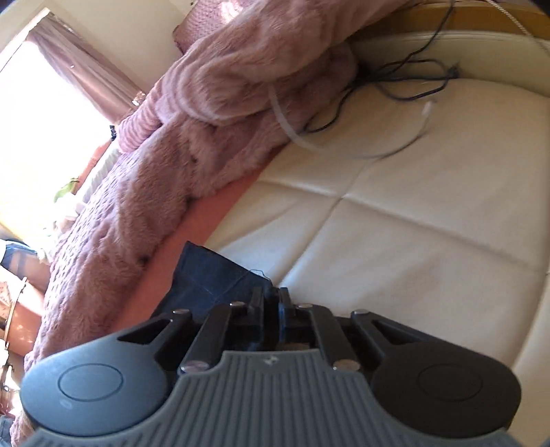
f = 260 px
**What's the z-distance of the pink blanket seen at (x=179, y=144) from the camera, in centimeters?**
~34.3 cm

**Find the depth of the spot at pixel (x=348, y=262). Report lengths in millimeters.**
~183 mm

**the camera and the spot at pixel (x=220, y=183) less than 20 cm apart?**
no

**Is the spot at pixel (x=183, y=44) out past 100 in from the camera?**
no

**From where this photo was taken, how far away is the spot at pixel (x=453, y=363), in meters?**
~0.049 m

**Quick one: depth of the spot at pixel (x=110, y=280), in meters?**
~0.358 m

